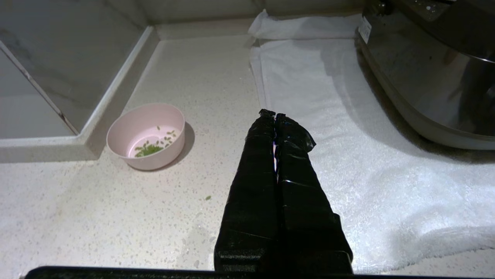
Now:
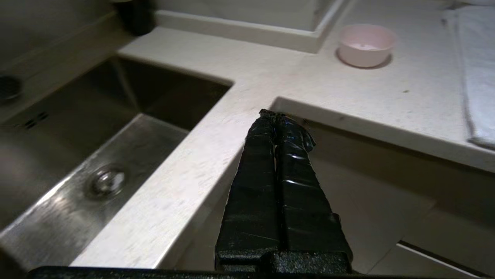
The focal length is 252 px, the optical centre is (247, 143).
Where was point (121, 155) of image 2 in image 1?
hidden
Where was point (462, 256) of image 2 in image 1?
out of view
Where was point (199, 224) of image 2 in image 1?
out of view
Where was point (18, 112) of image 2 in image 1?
out of view
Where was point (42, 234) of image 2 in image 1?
out of view
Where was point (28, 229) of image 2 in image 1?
out of view
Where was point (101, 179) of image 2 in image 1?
hidden
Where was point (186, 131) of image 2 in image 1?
hidden
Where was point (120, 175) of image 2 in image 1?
hidden
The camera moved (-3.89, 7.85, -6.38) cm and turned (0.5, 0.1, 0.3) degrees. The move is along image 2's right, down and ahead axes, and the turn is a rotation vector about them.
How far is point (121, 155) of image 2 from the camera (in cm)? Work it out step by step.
In image 1: hidden, so can't triangulate
Depth by eye ≈ 70.0 cm
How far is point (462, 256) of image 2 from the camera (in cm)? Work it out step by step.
In image 1: out of view, so can't triangulate
Depth by eye ≈ 58.4 cm
